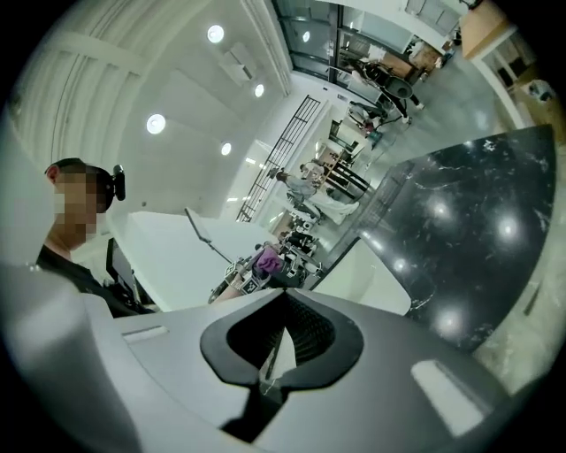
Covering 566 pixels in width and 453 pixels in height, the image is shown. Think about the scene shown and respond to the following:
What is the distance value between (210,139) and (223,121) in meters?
0.785

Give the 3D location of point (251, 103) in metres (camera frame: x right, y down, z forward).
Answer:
(-1.334, -4.772, 4.141)

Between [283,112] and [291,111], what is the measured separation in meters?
0.361

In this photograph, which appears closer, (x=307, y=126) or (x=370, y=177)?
(x=370, y=177)

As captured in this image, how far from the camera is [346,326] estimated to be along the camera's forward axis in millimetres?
53

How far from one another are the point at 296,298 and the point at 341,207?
238.8 cm

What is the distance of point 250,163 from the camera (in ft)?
18.956

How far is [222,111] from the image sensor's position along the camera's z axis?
3.479 m

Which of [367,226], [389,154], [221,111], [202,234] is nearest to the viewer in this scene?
[367,226]

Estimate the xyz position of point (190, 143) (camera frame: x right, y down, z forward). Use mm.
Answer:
(-2994, -2564, 3330)

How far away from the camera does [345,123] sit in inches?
174.98

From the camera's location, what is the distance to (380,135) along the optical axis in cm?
290.9

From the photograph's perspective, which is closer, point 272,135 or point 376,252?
point 376,252

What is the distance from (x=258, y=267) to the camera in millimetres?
459

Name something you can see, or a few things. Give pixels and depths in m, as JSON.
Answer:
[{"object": "cloth", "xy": [267, 258], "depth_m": 0.465}]

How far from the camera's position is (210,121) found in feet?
11.271

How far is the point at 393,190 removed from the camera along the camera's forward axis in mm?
316

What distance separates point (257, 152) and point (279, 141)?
1.128 metres
